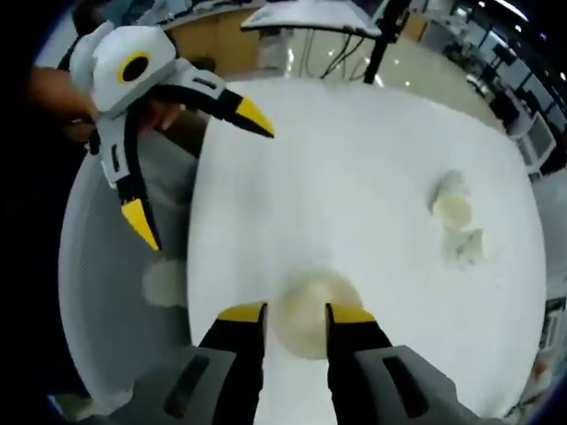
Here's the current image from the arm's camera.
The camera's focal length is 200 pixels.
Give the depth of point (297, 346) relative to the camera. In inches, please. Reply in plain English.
The distance between the lens and point (297, 346) is 8.2 in.
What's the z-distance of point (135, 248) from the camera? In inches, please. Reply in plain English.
Along the camera's viewing axis, point (135, 248) is 8.4 in out.
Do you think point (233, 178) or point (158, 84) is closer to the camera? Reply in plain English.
Measured from the camera, the closer of point (233, 178) and point (158, 84) is point (158, 84).
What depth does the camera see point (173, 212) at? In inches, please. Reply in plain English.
The picture puts point (173, 212) at a depth of 10.4 in.
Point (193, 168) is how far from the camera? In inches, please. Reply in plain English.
The depth of point (193, 168) is 11.9 in.
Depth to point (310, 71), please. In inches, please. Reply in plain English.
From the lens, point (310, 71) is about 60.8 in away.
